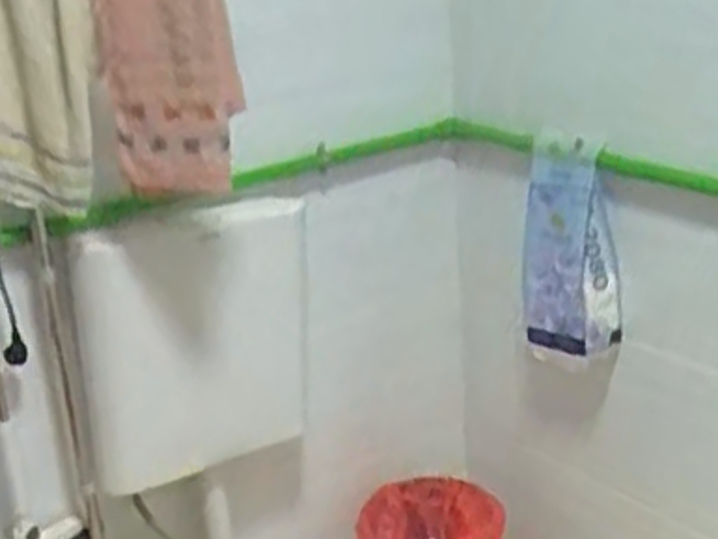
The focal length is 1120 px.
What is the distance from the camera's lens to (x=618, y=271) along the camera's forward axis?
1744 millimetres

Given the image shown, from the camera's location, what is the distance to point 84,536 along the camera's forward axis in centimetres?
173.9

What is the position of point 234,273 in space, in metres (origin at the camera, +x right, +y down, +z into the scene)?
(-0.184, 0.005, 1.661)

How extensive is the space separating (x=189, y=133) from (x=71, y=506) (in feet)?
2.00

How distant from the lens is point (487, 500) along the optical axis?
214.3cm

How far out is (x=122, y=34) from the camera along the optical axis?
1.41 metres

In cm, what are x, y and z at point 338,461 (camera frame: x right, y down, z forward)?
(-3.9, 36.7, 215.5)

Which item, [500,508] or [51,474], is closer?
[51,474]

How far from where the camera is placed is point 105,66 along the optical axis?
1428mm

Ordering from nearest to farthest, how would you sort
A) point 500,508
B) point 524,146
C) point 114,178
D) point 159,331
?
point 114,178, point 159,331, point 524,146, point 500,508

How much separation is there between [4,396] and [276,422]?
385 millimetres

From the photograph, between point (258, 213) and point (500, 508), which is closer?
point (258, 213)

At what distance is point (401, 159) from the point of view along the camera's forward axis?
200.8 centimetres

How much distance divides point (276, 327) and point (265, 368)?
0.06m

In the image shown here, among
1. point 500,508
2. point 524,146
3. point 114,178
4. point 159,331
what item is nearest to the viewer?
point 114,178

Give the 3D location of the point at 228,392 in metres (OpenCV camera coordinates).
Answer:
(-0.190, 0.179, 1.651)

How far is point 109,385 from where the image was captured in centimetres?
162.7

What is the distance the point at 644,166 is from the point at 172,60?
72.5 cm

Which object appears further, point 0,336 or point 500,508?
point 500,508

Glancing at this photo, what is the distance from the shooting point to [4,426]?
5.291ft

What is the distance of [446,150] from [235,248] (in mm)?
471

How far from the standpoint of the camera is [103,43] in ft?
4.65

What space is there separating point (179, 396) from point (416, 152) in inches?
25.31
